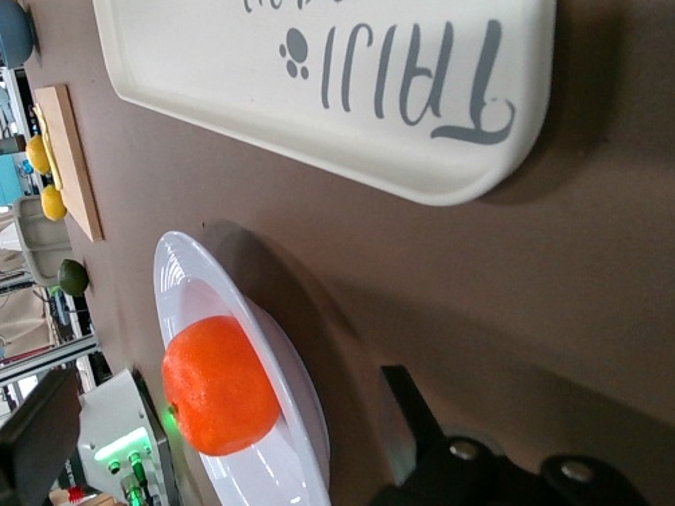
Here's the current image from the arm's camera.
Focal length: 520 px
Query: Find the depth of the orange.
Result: roughly 26.2 centimetres
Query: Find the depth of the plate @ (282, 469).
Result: roughly 30.6 centimetres
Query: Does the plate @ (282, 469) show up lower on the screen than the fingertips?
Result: yes
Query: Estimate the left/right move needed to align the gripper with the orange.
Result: left: 1.0 centimetres
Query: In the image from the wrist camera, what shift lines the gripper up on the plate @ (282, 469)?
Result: right: 2.3 centimetres, down: 12.4 centimetres
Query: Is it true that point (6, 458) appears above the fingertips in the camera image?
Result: no
